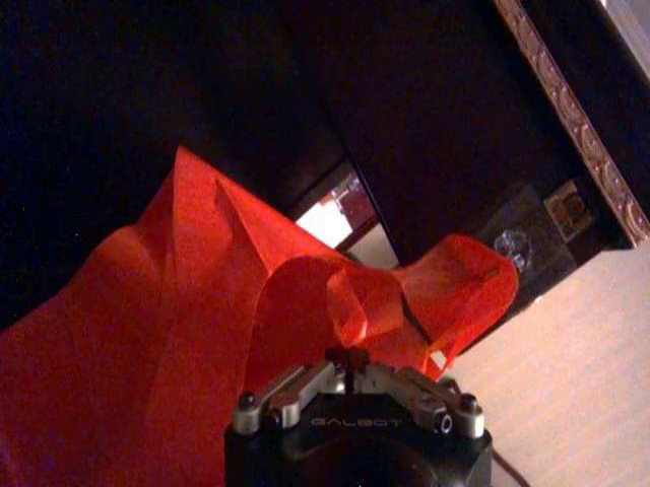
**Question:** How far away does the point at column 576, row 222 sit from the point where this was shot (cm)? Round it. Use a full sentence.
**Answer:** The point at column 576, row 222 sits 24 centimetres from the camera.

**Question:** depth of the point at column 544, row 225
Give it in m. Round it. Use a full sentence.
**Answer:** The camera is separated from the point at column 544, row 225 by 0.24 metres.

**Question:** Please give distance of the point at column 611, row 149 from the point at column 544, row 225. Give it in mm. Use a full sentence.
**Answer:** Taking depth into account, the point at column 611, row 149 and the point at column 544, row 225 are 67 millimetres apart.

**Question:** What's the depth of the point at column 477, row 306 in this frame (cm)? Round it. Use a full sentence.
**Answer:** The camera is separated from the point at column 477, row 306 by 20 centimetres.

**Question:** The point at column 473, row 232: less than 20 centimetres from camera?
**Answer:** No.

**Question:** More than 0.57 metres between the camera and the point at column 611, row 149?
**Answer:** No.

